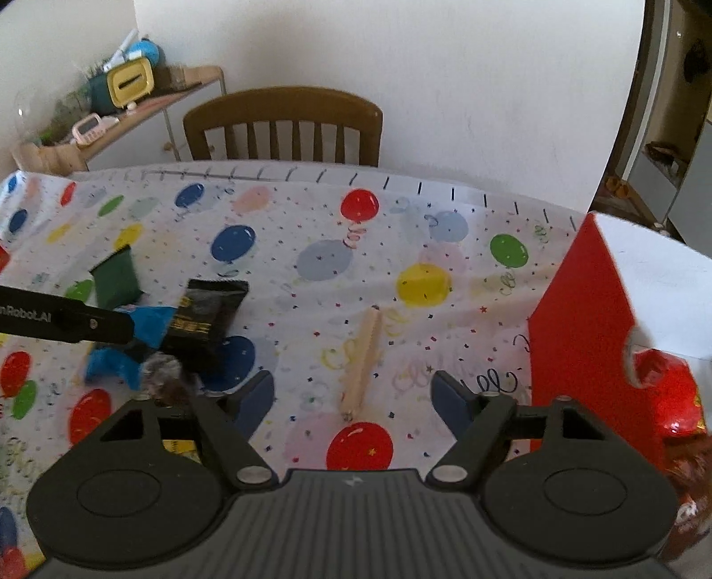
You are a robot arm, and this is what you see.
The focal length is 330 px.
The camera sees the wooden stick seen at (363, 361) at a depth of 21.5 centimetres.
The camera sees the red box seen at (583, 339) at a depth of 14.4 centimetres.
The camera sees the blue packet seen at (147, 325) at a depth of 19.8 centimetres.
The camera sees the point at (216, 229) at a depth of 31.2 centimetres.
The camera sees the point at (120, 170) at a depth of 43.4 centimetres.
